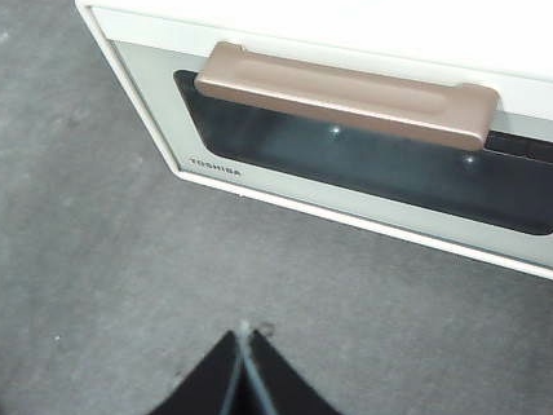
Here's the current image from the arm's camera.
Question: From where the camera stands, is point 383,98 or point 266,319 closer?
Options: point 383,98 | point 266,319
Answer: point 383,98

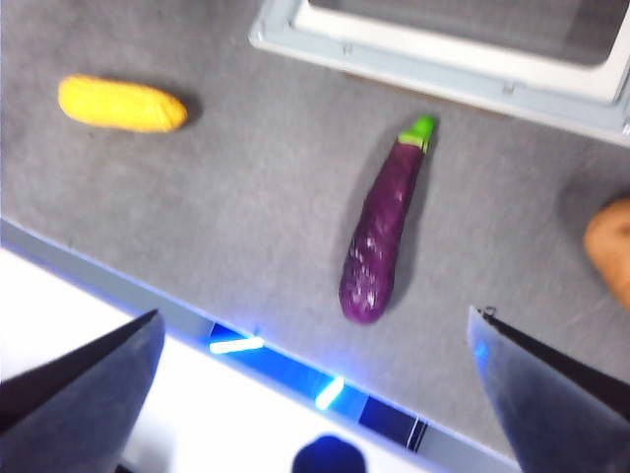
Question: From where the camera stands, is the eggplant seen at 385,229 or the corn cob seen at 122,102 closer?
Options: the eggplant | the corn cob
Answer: the eggplant

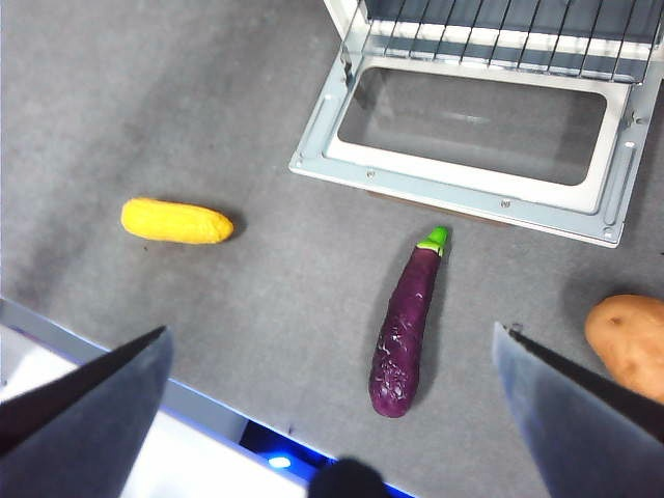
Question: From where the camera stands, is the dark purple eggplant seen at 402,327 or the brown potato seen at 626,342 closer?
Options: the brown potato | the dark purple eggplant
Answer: the brown potato

